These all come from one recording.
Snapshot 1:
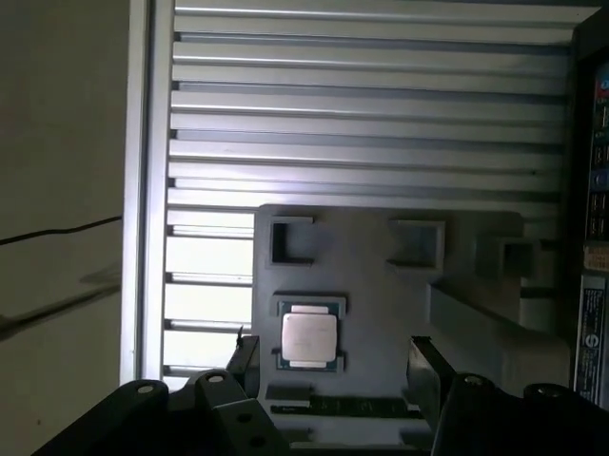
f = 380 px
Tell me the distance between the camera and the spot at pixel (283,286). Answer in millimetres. The depth of the spot at pixel (283,286) is 303 millimeters.
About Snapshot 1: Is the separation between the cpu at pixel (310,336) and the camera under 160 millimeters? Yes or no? No
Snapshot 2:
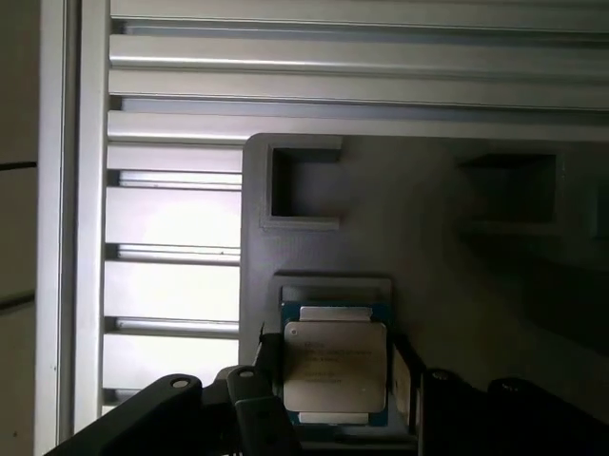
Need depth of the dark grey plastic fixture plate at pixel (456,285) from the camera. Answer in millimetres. The camera depth at the dark grey plastic fixture plate at pixel (456,285) is 191 millimeters.
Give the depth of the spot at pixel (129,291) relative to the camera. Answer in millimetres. As far as I can tell, the spot at pixel (129,291) is 201 millimeters from the camera.
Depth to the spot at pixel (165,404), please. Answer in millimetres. The distance between the lens and the spot at pixel (165,404) is 92 millimeters.
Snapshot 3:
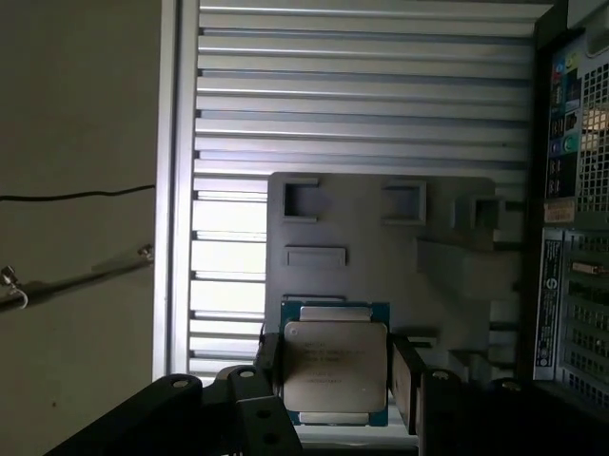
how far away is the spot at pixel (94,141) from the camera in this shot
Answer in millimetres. The distance between the lens and the spot at pixel (94,141) is 1173 millimeters.
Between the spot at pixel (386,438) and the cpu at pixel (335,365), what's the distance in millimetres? Measured in 3D, the distance from the spot at pixel (386,438) to the cpu at pixel (335,365) is 278 millimeters.
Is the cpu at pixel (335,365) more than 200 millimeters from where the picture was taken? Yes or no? No
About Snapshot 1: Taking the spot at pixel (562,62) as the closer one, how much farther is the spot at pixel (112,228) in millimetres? The offset in depth of the spot at pixel (112,228) relative to the spot at pixel (562,62) is 831 millimeters.
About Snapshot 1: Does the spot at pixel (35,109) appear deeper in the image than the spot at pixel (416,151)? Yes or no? Yes
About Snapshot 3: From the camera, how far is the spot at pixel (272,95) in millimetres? The depth of the spot at pixel (272,95) is 363 millimeters.
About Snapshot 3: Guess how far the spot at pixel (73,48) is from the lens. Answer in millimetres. In camera coordinates, the spot at pixel (73,48) has a depth of 1166 millimeters.
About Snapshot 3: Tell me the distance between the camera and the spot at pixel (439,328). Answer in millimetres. Measured from the camera, the spot at pixel (439,328) is 362 millimeters away.
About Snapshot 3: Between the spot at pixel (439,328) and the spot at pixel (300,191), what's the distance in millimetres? The vector from the spot at pixel (439,328) to the spot at pixel (300,191) has a length of 189 millimeters.
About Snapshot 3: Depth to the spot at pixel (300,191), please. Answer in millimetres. The distance from the camera to the spot at pixel (300,191) is 358 millimeters.
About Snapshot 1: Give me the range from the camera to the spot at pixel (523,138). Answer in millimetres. The spot at pixel (523,138) appears at a camera distance of 302 millimeters.
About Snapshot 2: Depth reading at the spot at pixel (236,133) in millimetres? The photo places the spot at pixel (236,133) at a depth of 196 millimeters.
